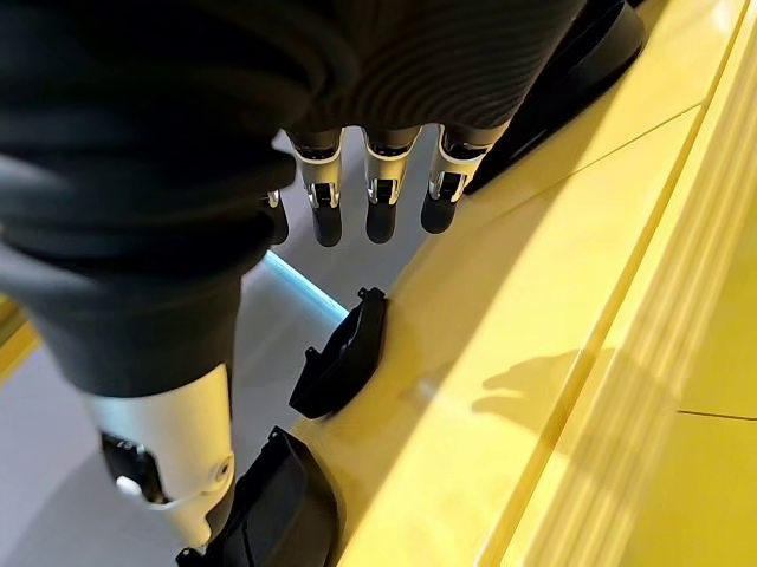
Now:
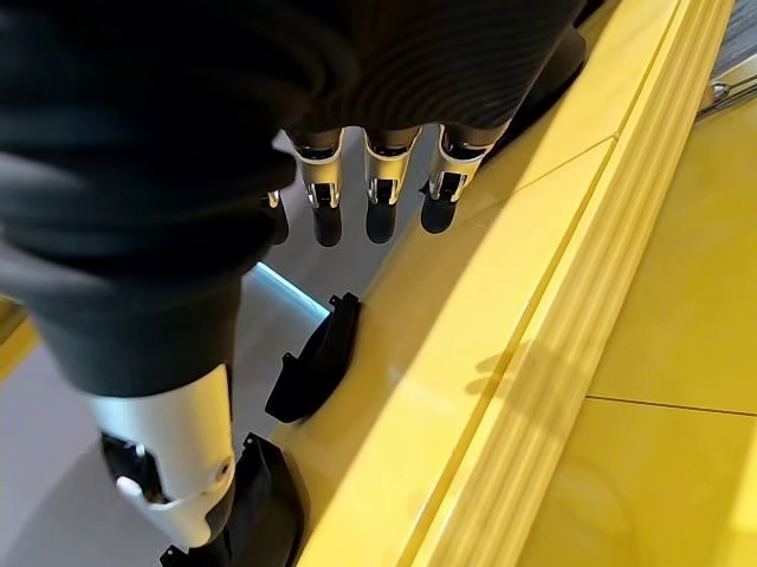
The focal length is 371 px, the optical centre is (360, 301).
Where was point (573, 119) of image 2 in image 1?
[640, 95]
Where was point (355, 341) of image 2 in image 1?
[383, 338]
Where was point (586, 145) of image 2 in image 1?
[665, 116]
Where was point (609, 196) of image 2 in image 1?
[708, 162]
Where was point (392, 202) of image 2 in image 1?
on the gripper
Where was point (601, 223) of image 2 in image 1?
[701, 190]
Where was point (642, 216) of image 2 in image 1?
[743, 186]
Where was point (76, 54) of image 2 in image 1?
on the gripper
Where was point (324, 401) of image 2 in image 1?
[351, 398]
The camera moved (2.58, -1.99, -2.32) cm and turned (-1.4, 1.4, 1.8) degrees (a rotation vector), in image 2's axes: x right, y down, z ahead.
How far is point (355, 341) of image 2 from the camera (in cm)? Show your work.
Match in image 1: (383, 338)
Lens distortion: small
Corrected for the turn = (383, 338) rotated by (1.4, -1.4, -1.8) degrees = (375, 328)
Parallax in x = 375 − 355 = 20 px
Pixels from centre = 375 − 360 = 15 px
Depth = (focal length × move right − pixels from centre × move ahead) / parallax = (371 × 2.58 − 15 × (-2.32)) / 20 = (957.18 − (-34.8)) / 20 = 991.98 / 20 = 49.6 cm
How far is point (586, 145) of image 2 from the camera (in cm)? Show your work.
Match in image 1: (665, 116)
Lens distortion: small
Corrected for the turn = (665, 116) rotated by (1.4, -1.4, -1.8) degrees = (648, 99)
Parallax in x = 648 − 586 = 62 px
Pixels from centre = 648 − 360 = 288 px
Depth = (focal length × move right − pixels from centre × move ahead) / parallax = (371 × 2.58 − 288 × (-2.32)) / 62 = (957.18 − (-668.16)) / 62 = 1625.34 / 62 = 26.2 cm
